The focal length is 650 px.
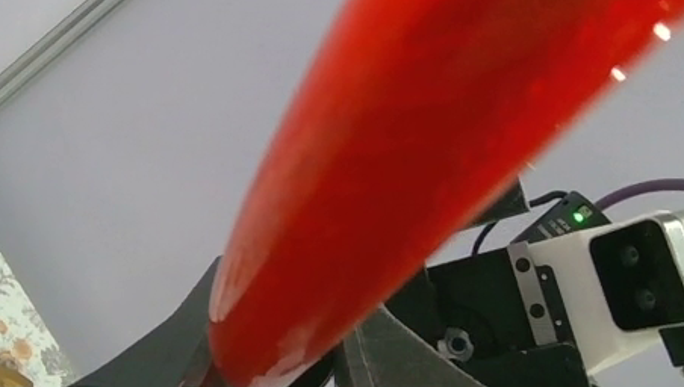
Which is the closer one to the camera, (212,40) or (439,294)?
(439,294)

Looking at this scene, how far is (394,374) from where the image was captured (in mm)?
83

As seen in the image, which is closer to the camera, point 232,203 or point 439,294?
point 439,294

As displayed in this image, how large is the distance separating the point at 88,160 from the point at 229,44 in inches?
10.73

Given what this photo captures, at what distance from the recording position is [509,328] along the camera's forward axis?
0.29 m

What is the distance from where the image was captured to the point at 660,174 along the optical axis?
0.85m

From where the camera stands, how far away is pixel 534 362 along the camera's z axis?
0.899 feet

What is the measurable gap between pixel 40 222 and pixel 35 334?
0.19 metres

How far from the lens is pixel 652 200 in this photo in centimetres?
84.4

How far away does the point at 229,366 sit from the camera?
99mm

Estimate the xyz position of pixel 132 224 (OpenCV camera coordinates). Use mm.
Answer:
(-308, 45, 932)

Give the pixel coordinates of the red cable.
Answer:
[560,44]

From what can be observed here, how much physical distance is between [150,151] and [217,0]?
241 millimetres

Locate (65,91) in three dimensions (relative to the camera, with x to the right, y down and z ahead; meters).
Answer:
(-0.420, -0.155, 0.956)

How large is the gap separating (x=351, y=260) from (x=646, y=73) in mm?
881

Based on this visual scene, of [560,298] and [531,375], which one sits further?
[560,298]

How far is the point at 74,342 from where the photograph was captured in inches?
36.14

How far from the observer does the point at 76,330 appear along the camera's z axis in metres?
0.93
